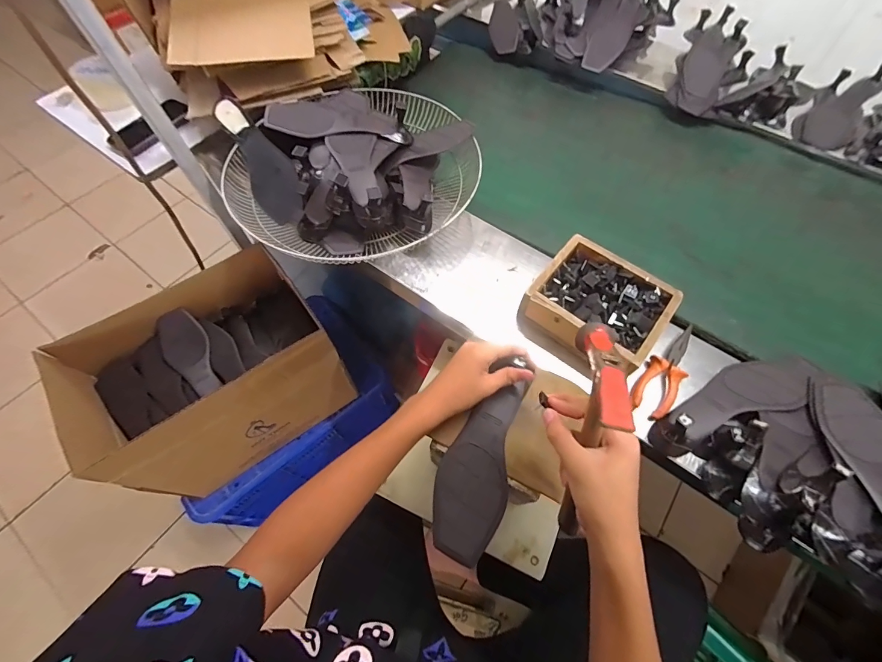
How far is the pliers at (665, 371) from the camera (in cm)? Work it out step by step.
Edge pixels: (691, 324), (649, 420)
True size parallel to the image plane ≈ 15.0 cm
Apparent size = √((691 - 649)² + (420 - 324)²) = 105 px
Focal length ≈ 380 px
Depth = focal length · true size / apparent size = 380 · 15.0 / 105 = 54.3 cm
